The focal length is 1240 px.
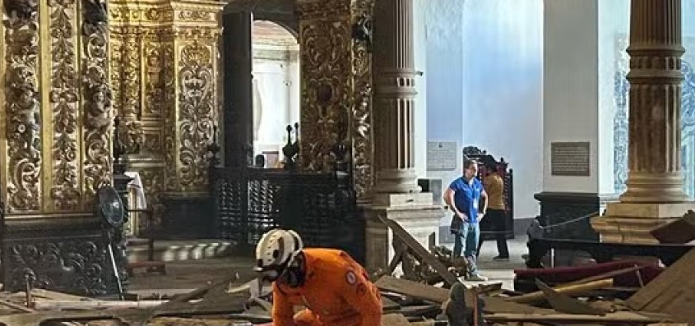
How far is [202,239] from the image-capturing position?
16.9 meters

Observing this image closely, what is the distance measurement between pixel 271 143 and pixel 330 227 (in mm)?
17987

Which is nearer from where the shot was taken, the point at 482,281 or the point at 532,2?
the point at 482,281

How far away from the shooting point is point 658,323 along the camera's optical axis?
24.8ft

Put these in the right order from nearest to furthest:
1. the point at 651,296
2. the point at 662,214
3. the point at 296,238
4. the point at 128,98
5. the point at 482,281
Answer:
the point at 296,238
the point at 651,296
the point at 662,214
the point at 482,281
the point at 128,98

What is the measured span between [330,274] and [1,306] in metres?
4.23

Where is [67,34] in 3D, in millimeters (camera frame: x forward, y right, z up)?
(11382, -2488, 1154)

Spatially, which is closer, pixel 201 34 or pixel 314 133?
pixel 314 133

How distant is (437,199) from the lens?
723 inches

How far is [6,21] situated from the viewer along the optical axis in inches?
436

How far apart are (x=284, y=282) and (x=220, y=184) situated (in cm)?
1138

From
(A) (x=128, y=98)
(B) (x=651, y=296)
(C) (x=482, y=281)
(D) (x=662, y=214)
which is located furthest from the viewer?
(A) (x=128, y=98)

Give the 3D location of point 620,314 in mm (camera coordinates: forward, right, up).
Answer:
(7872, 1752, -973)

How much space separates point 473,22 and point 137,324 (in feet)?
42.5

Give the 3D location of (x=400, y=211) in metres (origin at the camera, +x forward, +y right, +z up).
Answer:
(13.21, 0.56, -0.52)

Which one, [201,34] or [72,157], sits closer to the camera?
[72,157]

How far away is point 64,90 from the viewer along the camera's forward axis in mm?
11381

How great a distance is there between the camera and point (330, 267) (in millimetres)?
5834

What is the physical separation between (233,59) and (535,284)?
35.0 ft

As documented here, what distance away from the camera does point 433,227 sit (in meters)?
13.5

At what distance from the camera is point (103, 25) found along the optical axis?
1160 centimetres

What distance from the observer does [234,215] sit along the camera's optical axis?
1694 centimetres

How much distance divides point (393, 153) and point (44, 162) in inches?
146
